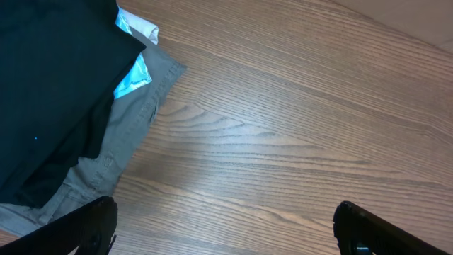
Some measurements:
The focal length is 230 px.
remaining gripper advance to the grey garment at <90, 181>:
139mm
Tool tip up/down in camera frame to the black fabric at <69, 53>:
up
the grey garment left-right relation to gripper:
left
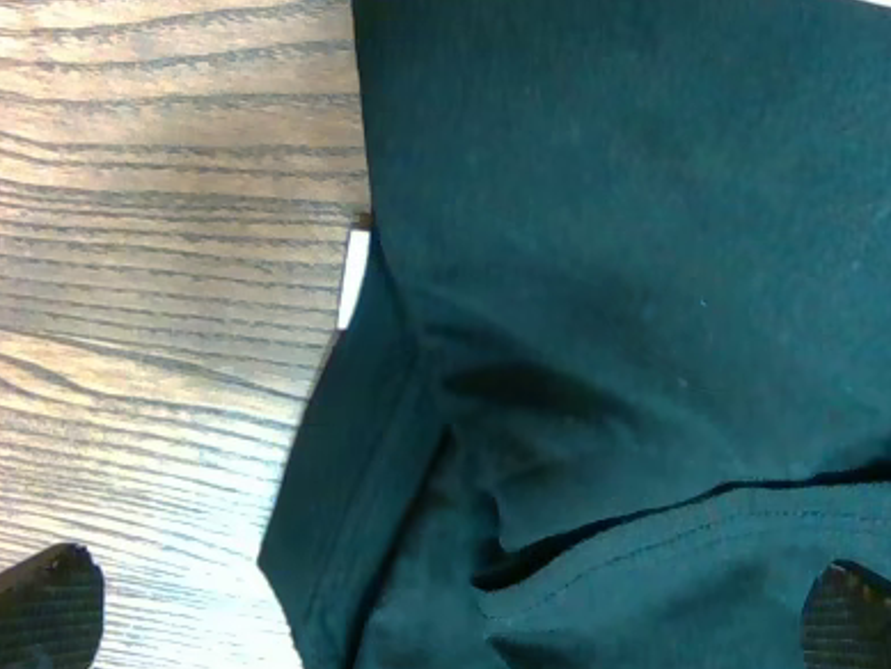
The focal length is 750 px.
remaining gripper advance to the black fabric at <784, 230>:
92mm
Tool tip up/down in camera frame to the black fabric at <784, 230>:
up
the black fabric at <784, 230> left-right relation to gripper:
right
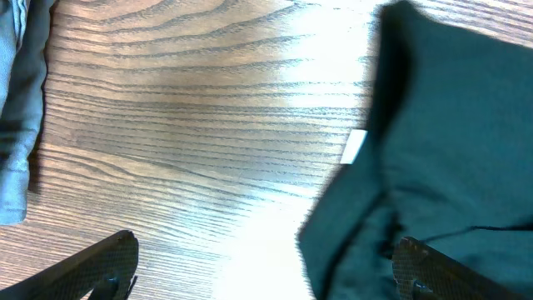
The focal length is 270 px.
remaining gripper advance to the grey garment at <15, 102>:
96mm
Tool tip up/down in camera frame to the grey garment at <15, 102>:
up
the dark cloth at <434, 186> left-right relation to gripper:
right
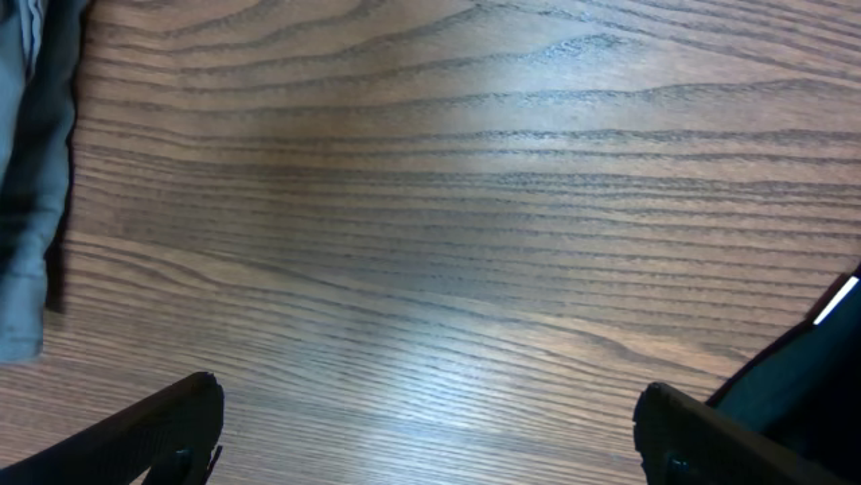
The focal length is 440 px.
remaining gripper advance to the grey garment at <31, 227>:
90mm
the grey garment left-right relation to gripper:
left
